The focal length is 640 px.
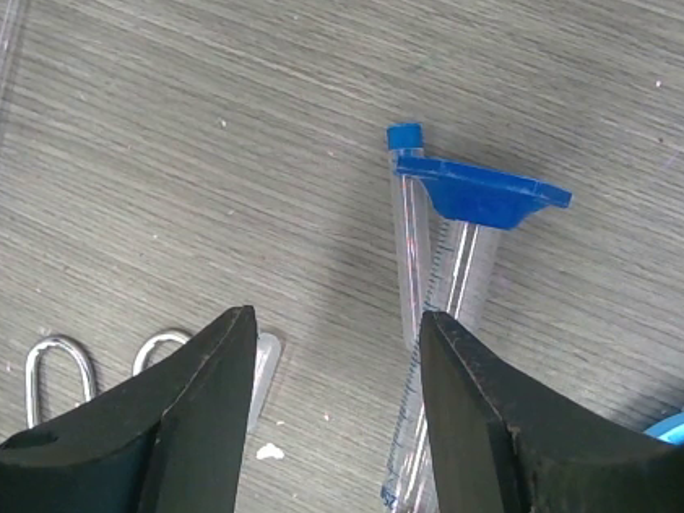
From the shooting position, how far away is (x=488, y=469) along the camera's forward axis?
0.257ft

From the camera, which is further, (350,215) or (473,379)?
(350,215)

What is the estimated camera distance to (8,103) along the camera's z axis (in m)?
0.26

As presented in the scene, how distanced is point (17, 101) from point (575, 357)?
246 millimetres

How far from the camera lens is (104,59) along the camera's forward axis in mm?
258

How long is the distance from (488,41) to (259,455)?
18.2 centimetres

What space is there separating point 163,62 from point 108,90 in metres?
0.03

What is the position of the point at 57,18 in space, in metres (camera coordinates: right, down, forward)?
(-0.117, -0.098, 0.260)

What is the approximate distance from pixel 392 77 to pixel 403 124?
0.070ft

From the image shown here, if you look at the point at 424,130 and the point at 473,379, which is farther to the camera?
the point at 424,130

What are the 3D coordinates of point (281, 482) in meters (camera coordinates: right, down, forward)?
(-0.024, 0.089, 0.253)

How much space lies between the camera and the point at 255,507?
25.5 cm

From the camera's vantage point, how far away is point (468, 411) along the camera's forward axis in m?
0.09

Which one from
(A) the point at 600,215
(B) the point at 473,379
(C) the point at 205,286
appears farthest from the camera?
(C) the point at 205,286

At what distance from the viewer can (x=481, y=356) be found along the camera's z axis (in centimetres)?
10.9

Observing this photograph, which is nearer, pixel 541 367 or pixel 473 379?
pixel 473 379

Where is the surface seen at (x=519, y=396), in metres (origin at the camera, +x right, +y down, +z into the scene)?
(0.025, 0.020, 0.091)

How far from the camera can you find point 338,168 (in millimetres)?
246

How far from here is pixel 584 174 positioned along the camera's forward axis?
0.23 metres

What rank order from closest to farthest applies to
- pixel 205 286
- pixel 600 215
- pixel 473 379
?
pixel 473 379
pixel 600 215
pixel 205 286

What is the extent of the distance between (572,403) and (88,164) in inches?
8.91

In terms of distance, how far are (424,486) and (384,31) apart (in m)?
0.17

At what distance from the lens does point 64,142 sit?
10.29 inches
